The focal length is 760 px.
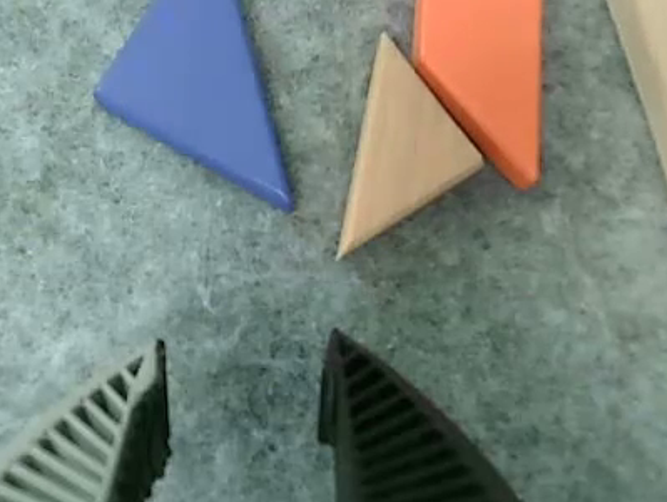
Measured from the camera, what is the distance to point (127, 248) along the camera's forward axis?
0.15 m

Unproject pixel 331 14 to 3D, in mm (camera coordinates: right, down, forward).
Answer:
(0, -52, 168)

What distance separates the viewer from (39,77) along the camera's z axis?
0.15m

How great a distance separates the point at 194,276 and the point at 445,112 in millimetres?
61

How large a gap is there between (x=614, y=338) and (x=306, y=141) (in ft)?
0.24

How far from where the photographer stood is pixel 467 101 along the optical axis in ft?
0.52

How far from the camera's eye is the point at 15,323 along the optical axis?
0.475 feet

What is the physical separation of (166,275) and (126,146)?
0.093ft

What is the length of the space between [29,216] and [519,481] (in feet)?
0.36

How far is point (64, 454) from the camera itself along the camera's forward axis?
0.315ft

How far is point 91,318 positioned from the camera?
0.482 feet

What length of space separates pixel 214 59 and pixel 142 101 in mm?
17

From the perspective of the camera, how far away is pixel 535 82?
165 mm

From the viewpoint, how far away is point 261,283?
0.15 m

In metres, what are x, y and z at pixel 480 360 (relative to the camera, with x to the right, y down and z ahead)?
(0.029, 0.022, 0.158)

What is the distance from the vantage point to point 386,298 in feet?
0.52

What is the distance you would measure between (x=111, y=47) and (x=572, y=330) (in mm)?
112

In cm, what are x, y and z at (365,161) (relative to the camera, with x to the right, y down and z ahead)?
(0.6, -1.8, 15.4)
